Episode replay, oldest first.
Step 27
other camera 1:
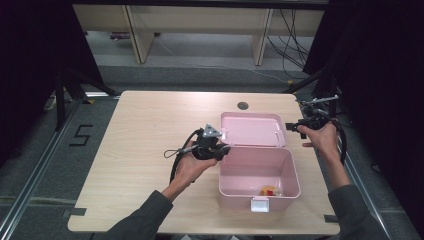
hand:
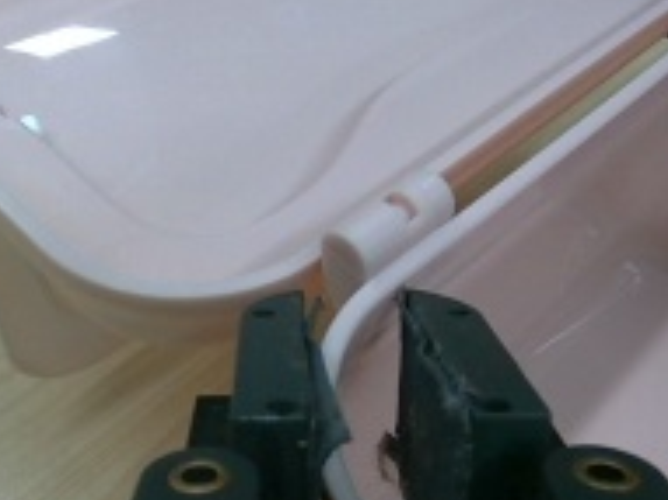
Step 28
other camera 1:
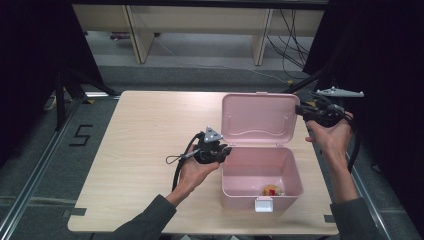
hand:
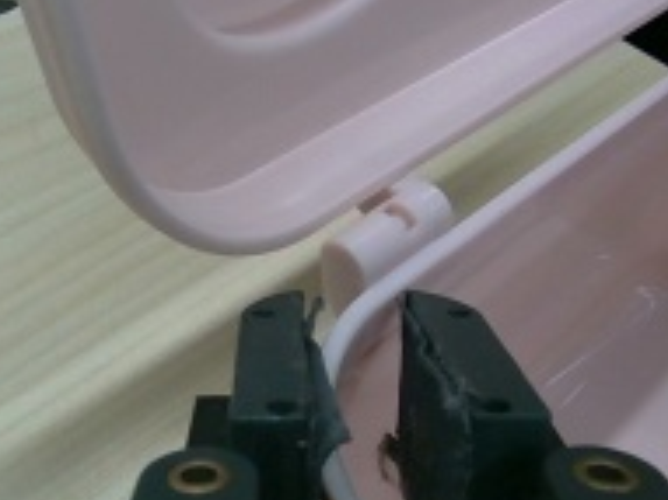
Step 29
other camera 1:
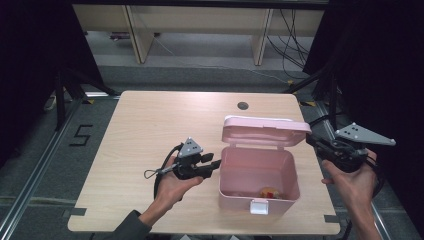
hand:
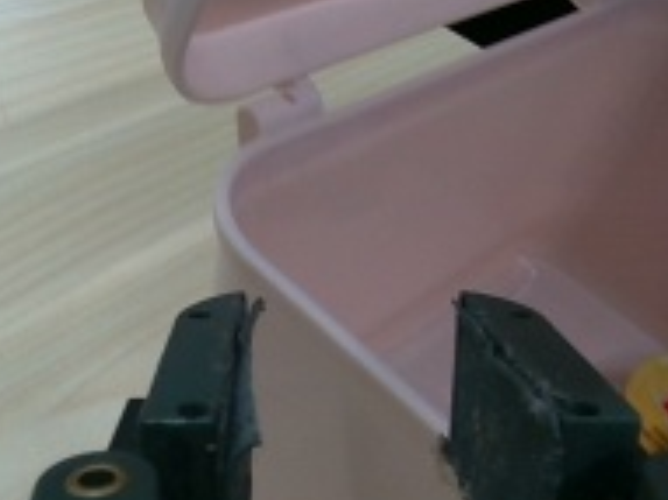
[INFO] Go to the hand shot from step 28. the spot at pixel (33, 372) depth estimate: 23 cm.
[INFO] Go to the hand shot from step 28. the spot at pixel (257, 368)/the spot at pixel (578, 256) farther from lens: The spot at pixel (578, 256).
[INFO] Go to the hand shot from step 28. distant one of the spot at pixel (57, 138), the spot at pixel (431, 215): The spot at pixel (57, 138).
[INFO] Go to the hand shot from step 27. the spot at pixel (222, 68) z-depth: 19 cm.
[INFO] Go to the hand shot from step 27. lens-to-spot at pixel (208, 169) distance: 17 cm.
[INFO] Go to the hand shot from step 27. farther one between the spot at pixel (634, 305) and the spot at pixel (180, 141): The spot at pixel (634, 305).
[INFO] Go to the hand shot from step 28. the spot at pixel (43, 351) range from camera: 23 cm.
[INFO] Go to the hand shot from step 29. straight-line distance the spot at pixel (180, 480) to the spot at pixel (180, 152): 30 cm.
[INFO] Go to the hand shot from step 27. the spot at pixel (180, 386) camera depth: 23 cm.
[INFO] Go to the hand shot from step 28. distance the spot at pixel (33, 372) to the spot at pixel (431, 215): 16 cm.
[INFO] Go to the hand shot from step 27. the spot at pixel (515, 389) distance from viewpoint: 8 cm.
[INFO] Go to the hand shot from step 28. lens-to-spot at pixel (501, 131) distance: 35 cm.
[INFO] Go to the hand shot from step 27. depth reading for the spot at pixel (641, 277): 28 cm.
